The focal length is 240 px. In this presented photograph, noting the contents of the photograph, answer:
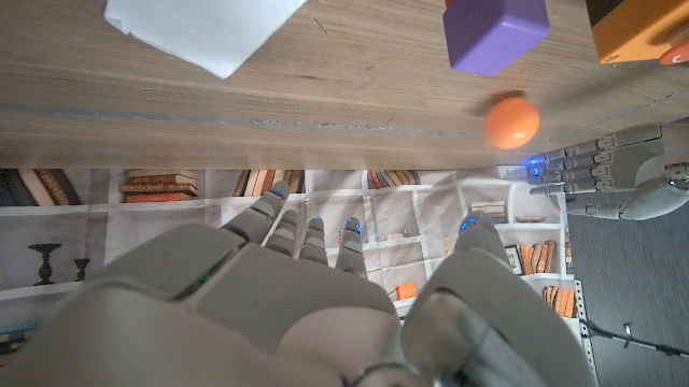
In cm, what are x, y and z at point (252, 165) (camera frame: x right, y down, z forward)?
(-22.8, -8.1, 57.1)

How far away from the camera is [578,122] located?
0.506 m

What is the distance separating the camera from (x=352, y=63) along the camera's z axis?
275mm

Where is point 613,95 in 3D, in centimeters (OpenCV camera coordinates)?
(44.7, -16.7, 40.7)

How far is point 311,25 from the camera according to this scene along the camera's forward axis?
8.70 inches

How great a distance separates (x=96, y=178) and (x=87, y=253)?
0.147m

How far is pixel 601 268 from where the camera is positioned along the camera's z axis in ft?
4.920

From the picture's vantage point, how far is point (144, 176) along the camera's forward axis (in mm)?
546

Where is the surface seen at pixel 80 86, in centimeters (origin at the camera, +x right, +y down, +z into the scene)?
(-29.8, -11.9, 26.7)

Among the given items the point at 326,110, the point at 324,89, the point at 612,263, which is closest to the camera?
the point at 324,89

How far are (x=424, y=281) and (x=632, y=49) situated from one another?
60.6 centimetres

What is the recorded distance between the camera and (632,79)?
0.365 m

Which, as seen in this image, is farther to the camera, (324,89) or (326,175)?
(326,175)

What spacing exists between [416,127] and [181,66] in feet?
1.196

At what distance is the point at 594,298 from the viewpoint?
151.3 cm

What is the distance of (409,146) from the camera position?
1.830ft

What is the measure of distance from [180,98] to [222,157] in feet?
0.693

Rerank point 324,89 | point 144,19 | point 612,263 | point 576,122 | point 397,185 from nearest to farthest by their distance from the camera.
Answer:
point 144,19 → point 324,89 → point 576,122 → point 397,185 → point 612,263

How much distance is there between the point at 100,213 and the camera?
1.703ft

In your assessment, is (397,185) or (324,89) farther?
(397,185)

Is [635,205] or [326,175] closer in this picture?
[635,205]

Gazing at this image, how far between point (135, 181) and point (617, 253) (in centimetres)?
230.3

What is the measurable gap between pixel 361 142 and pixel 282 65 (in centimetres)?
25.9
